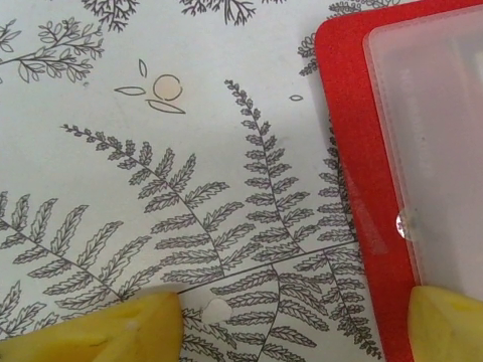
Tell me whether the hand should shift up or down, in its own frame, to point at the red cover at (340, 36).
Up.
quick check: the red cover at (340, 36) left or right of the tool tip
Right.
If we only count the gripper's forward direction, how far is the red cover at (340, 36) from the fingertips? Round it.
About 3 cm.
